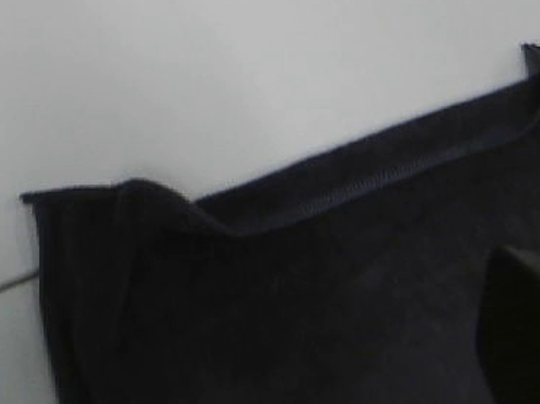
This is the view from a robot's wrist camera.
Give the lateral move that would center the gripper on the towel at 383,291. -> Right 7.0 centimetres
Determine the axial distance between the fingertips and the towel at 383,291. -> 17.2 centimetres
